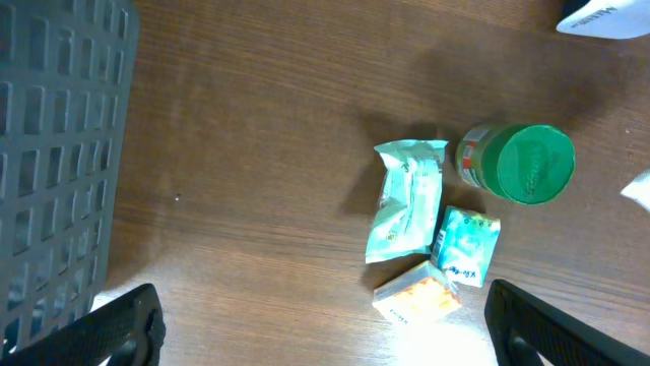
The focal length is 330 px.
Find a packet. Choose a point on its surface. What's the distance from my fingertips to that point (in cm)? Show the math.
Where the fingertips would meet: pixel (323, 300), depth ≈ 9.5 cm
Packet: pixel (400, 238), depth ≈ 31.7 cm
Forward = object depth - fingertip depth = 31.7 - 9.5 = 22.2 cm
Right of the fingertips ≈ 7.2 cm
Down from the fingertips ≈ 1.9 cm
Straight-line distance = √(forward² + right² + down²) = √(22.2² + 7.2² + 1.9²) = 23.4 cm
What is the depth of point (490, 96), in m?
0.339
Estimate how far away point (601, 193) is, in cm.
36.2
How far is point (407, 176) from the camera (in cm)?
29.6
